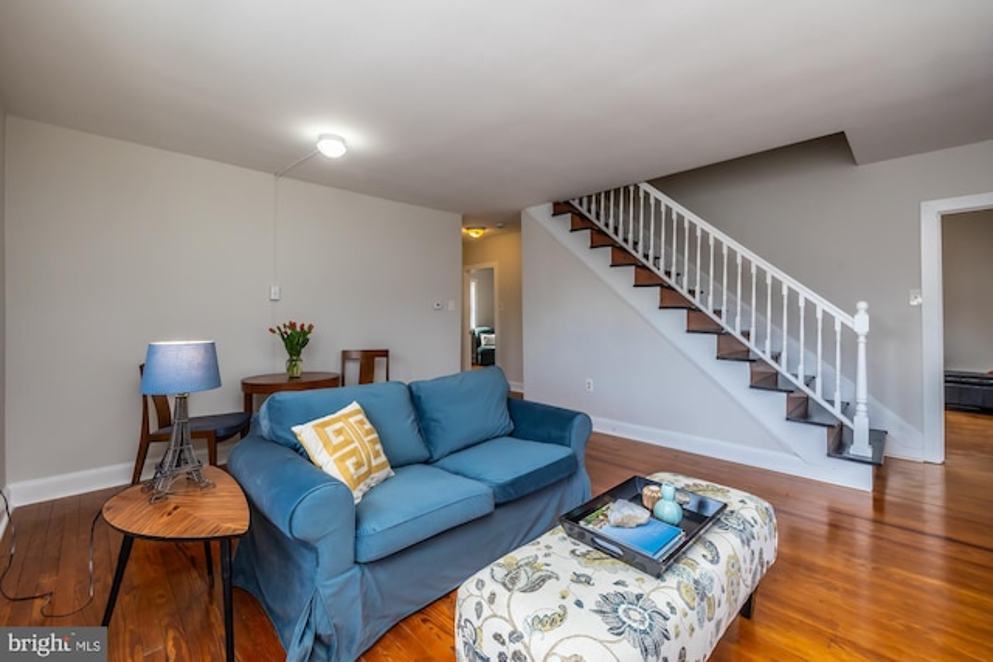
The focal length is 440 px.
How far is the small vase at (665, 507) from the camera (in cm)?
148.3
